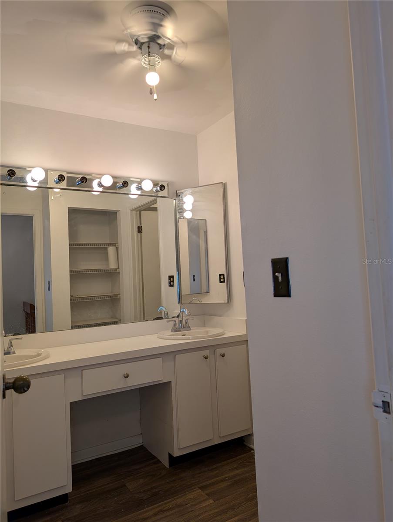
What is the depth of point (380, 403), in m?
0.71
